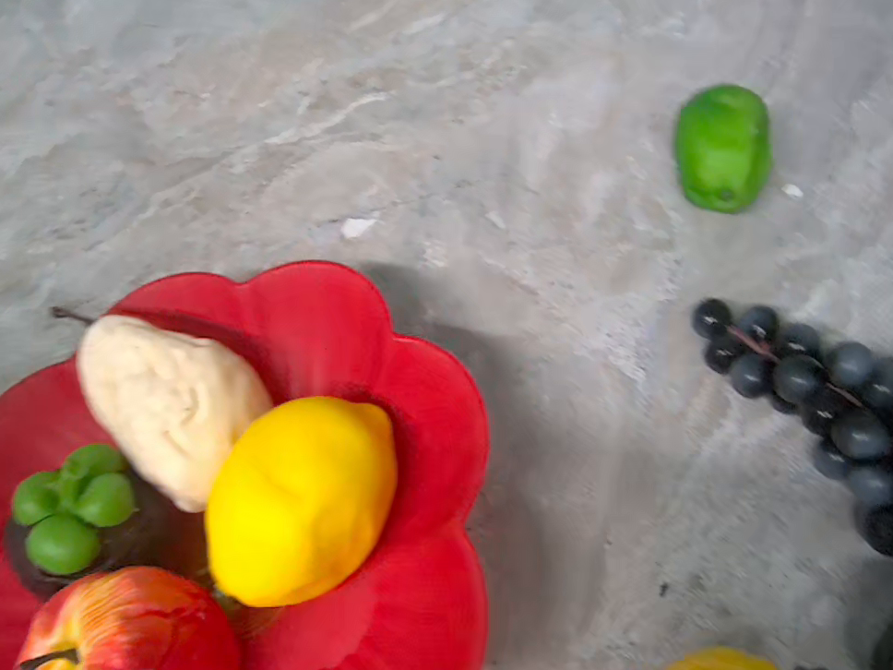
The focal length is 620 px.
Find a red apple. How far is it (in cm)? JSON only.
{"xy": [125, 621], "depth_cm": 21.2}
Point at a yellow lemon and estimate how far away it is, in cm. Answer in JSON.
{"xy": [310, 475], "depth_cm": 23.8}
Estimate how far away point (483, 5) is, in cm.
46.2
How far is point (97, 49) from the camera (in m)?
0.52
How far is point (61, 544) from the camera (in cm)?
24.0
